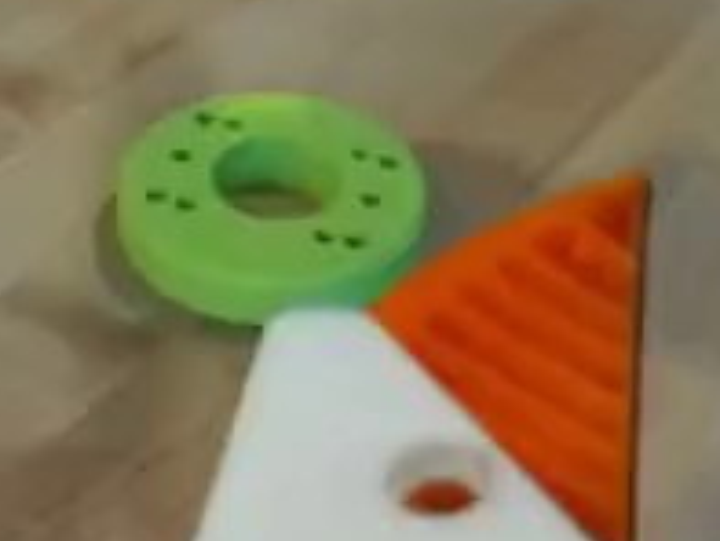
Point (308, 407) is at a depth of 0.121 m.
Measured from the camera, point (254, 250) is 0.376 m away.
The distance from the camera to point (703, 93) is 0.490 m.
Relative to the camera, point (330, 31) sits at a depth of 0.494 m.
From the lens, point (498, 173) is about 0.444 m away.
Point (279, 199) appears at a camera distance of 0.418 m.
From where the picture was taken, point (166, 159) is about 0.403 m away.
